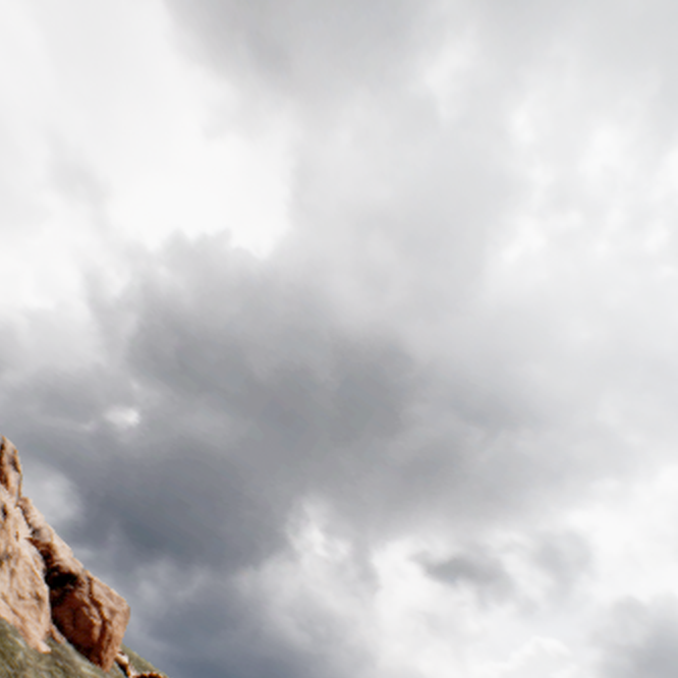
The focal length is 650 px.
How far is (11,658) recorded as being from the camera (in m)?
36.1

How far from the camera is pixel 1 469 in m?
65.9

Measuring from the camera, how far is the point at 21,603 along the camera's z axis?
4297cm

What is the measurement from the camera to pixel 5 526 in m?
45.0

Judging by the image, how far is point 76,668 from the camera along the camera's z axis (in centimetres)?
4329

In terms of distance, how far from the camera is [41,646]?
41.2 meters

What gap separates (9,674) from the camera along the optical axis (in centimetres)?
3418

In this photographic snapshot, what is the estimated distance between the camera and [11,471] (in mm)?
67401
